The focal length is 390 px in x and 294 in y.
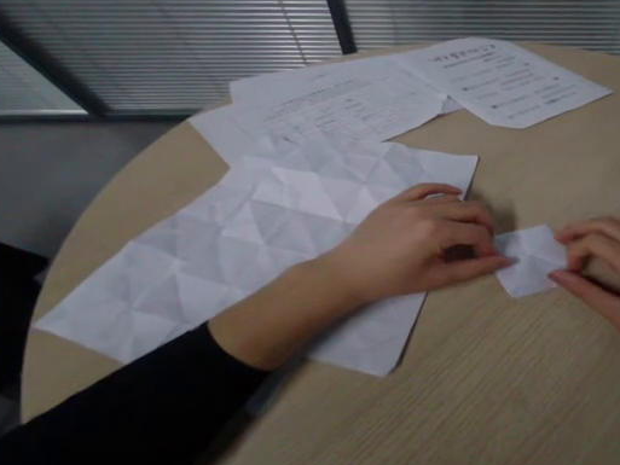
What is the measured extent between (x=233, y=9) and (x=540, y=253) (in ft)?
4.593

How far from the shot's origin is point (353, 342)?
0.331m

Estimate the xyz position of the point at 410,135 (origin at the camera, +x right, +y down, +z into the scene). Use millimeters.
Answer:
(114, -153, 449)

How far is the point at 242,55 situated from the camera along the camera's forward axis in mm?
1418

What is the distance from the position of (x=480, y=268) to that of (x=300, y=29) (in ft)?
4.324

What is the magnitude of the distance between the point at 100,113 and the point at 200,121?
165.0 centimetres

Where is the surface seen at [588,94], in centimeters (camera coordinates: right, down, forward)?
(37.1, -24.7, 41.9)

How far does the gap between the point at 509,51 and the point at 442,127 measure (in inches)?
10.68

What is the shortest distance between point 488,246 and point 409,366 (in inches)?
5.09

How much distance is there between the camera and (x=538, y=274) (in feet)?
1.002

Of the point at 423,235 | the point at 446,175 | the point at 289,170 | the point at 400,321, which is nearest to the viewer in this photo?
the point at 423,235

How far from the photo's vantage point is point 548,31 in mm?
954

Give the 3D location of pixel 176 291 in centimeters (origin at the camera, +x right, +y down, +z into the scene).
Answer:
(-10.0, 5.9, 39.6)

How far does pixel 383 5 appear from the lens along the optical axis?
3.414 feet

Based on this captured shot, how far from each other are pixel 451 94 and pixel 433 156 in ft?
0.526

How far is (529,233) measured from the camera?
33.2 cm

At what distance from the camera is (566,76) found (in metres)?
0.450

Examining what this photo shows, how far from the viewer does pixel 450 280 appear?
303 millimetres

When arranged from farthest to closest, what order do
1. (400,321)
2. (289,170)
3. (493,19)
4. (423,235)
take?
(493,19) → (289,170) → (400,321) → (423,235)

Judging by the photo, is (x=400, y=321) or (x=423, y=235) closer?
(x=423, y=235)

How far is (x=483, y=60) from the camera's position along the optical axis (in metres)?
0.520

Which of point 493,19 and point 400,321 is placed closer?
point 400,321
